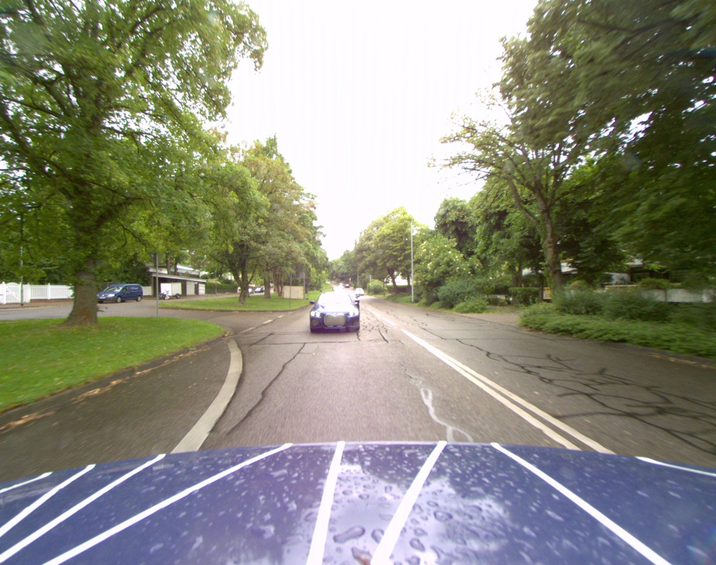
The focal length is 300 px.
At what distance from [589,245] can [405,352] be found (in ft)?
50.4

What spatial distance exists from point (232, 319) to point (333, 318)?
8055 millimetres

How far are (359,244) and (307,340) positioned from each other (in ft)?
119

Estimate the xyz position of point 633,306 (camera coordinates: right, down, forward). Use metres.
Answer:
(7.81, 0.69, 8.97)

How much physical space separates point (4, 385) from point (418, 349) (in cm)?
814

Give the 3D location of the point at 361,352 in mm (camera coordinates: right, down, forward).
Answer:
(78, 1838, 7843)

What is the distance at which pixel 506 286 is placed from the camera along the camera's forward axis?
40.2 m

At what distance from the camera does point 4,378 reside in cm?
488

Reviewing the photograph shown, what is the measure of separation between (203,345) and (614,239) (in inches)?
466

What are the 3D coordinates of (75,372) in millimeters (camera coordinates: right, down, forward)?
(-5451, 1742, 5426)

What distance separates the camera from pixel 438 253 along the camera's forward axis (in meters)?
23.7

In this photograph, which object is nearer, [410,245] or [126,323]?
[126,323]

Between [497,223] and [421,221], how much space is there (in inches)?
578

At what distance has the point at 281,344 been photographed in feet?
29.8

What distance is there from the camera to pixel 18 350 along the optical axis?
633 cm

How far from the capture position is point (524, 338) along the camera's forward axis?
10055 mm

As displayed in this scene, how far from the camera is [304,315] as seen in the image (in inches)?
768

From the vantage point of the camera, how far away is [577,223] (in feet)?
58.2

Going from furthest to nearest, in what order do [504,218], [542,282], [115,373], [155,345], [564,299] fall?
[504,218]
[542,282]
[564,299]
[155,345]
[115,373]

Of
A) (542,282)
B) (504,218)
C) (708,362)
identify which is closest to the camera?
(708,362)

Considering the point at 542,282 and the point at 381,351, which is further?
the point at 542,282

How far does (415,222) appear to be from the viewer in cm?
3546

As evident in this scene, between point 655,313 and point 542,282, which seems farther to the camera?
point 542,282
